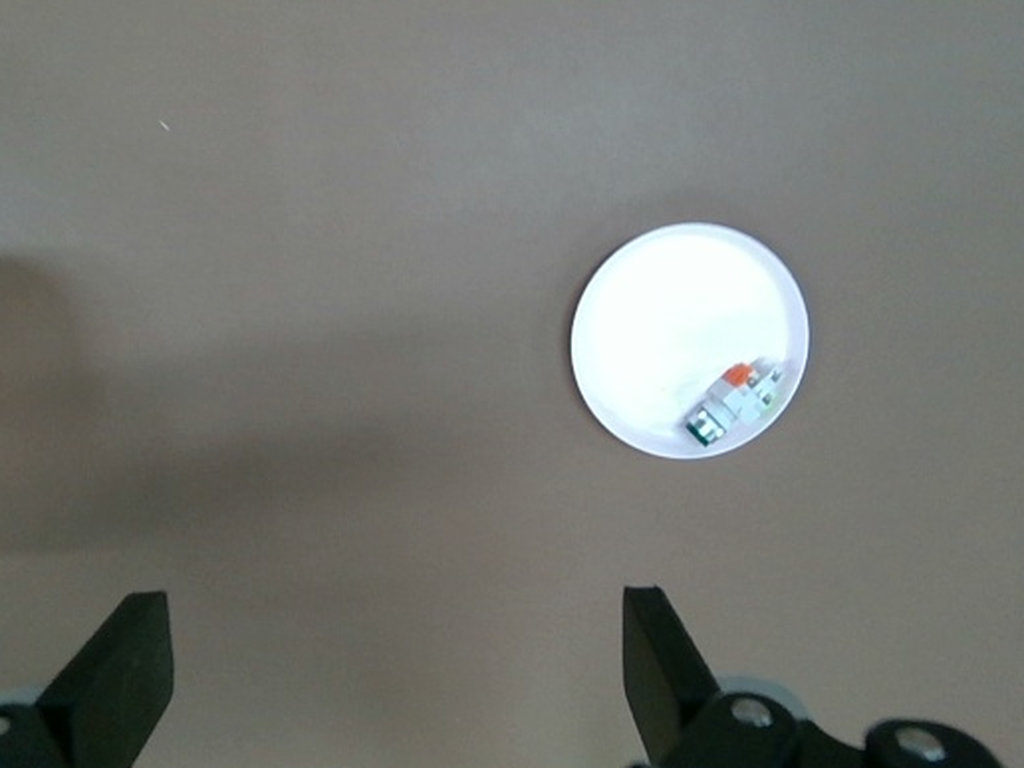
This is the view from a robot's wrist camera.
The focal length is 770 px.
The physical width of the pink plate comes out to 7.3 inches.
